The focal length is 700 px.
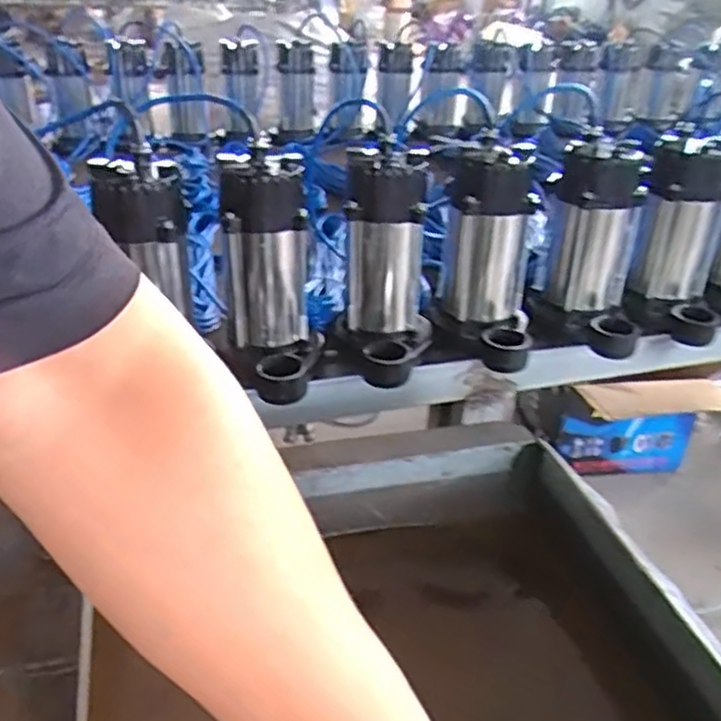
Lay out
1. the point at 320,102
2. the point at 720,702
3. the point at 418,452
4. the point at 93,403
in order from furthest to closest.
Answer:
the point at 320,102
the point at 418,452
the point at 720,702
the point at 93,403

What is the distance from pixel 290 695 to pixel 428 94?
1954 mm

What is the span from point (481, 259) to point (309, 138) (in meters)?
1.060

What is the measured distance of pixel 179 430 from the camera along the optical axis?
0.267 meters

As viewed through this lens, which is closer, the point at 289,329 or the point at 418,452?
the point at 418,452

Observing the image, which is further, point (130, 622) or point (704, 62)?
point (704, 62)

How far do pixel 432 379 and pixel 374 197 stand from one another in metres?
0.237

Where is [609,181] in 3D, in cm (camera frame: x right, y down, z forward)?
(30.6, -21.9, 86.3)

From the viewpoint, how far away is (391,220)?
76.5cm

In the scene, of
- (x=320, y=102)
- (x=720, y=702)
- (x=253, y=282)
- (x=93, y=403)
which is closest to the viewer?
(x=93, y=403)

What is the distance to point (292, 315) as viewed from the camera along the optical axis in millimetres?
802

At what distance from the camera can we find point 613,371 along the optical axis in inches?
35.68

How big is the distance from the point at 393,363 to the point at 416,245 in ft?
0.499

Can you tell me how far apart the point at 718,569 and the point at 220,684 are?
68.58 inches

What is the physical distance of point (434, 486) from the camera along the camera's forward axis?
734 mm

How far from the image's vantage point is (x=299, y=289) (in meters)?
0.791

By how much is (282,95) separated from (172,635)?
5.657 ft

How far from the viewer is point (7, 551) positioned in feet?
2.010

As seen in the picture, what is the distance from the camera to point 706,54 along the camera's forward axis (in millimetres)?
1950

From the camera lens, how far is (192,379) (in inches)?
10.68

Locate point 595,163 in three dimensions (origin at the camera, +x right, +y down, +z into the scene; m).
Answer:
(0.282, -0.237, 0.843)

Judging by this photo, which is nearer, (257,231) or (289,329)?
(257,231)

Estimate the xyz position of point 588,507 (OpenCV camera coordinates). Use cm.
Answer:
(21.1, 13.6, 65.4)
